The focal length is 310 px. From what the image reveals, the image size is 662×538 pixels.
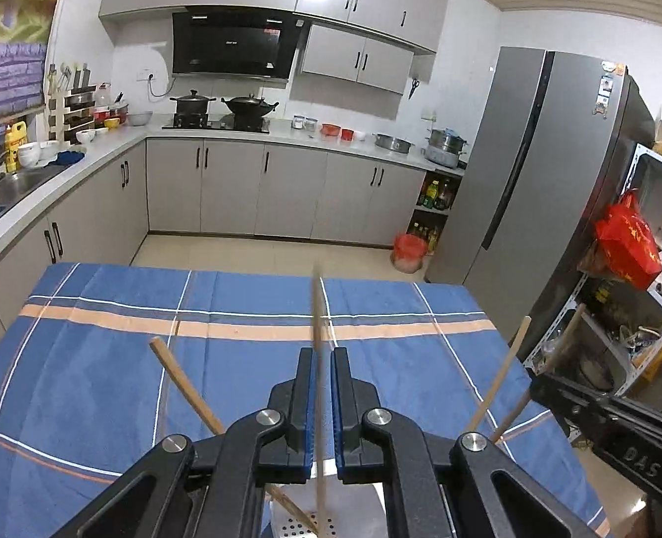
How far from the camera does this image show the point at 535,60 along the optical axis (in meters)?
1.066

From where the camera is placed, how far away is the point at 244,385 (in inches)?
12.38

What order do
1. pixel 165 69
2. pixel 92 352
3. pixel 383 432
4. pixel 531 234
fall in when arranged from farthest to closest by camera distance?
pixel 165 69 > pixel 531 234 > pixel 92 352 > pixel 383 432

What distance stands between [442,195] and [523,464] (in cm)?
233.2

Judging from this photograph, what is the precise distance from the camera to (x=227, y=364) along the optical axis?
0.333 metres

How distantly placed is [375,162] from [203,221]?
1.271m

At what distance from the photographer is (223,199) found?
1930 mm

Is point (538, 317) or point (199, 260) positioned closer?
point (538, 317)

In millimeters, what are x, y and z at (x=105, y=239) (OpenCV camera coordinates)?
(-1078, -152, 1159)

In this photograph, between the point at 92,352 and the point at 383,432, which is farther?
the point at 92,352

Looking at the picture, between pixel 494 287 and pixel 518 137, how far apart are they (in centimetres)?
84.2

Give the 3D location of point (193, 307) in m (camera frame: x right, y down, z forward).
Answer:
(-0.192, 0.053, 0.394)

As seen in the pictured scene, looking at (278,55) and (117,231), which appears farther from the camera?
(278,55)

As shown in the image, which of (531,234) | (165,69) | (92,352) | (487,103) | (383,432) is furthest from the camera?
(165,69)

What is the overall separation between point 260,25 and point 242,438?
7.506 feet

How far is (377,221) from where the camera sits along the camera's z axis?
230.3cm

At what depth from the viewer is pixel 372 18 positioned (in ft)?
5.071

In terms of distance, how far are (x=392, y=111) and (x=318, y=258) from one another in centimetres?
144.8

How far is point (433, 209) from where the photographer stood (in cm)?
234.9

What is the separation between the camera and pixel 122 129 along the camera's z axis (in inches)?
59.42

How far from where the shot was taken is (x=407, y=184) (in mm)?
2172

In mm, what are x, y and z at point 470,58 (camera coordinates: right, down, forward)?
(1315, -1984, 2133)

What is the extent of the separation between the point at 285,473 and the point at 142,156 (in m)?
2.018
